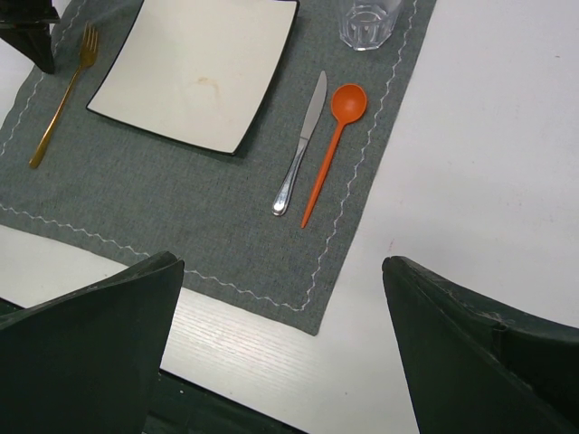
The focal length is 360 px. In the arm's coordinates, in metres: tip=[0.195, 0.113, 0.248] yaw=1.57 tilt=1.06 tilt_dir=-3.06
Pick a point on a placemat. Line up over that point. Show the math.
Placemat: pixel (123, 193)
Going straight down, the gripper lands at: (314, 271)
Error right in the image: about -0.236 m
Error up in the image: about 0.093 m
Image right, in the arm's axes = (cos(yaw), sin(yaw)) = (cos(1.57), sin(1.57)) = (0.001, 1.000)
Image up, in the arm's axes = (-sin(yaw), cos(yaw)) = (-1.000, 0.001)
Move = error right * image right + error up * image up = -0.236 * (0.001, 1.000) + 0.093 * (-1.000, 0.001) = (-0.093, -0.236) m
Target = tip + move = (0.195, 0.113) + (-0.093, -0.236) = (0.102, -0.123) m
Distance to move = sqrt((-0.093)^2 + (-0.236)^2) = 0.254 m
Lined up to begin with (within 0.02 m)? 0.254 >= 0.02, so no
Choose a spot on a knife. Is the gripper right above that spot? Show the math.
Knife: pixel (318, 99)
Going straight down, the gripper lands at: (314, 271)
Error right in the image: about 0.006 m
Error up in the image: about 0.206 m
Image right, in the arm's axes = (cos(yaw), sin(yaw)) = (cos(1.57), sin(1.57)) = (0.001, 1.000)
Image up, in the arm's axes = (-sin(yaw), cos(yaw)) = (-1.000, 0.001)
Move = error right * image right + error up * image up = 0.006 * (0.001, 1.000) + 0.206 * (-1.000, 0.001) = (-0.206, 0.006) m
Target = tip + move = (0.195, 0.113) + (-0.206, 0.006) = (-0.011, 0.119) m
Distance to move = sqrt((-0.206)^2 + 0.006^2) = 0.206 m
Lined up (within 0.02 m)? 0.206 >= 0.02, so no
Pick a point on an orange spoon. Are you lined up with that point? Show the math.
Orange spoon: pixel (348, 99)
Going straight down, the gripper lands at: (314, 271)
Error right in the image: about 0.041 m
Error up in the image: about 0.198 m
Image right, in the arm's axes = (cos(yaw), sin(yaw)) = (cos(1.57), sin(1.57)) = (0.001, 1.000)
Image up, in the arm's axes = (-sin(yaw), cos(yaw)) = (-1.000, 0.001)
Move = error right * image right + error up * image up = 0.041 * (0.001, 1.000) + 0.198 * (-1.000, 0.001) = (-0.198, 0.041) m
Target = tip + move = (0.195, 0.113) + (-0.198, 0.041) = (-0.003, 0.154) m
Distance to move = sqrt((-0.198)^2 + 0.041^2) = 0.202 m
Lined up (within 0.02 m)? 0.202 >= 0.02, so no
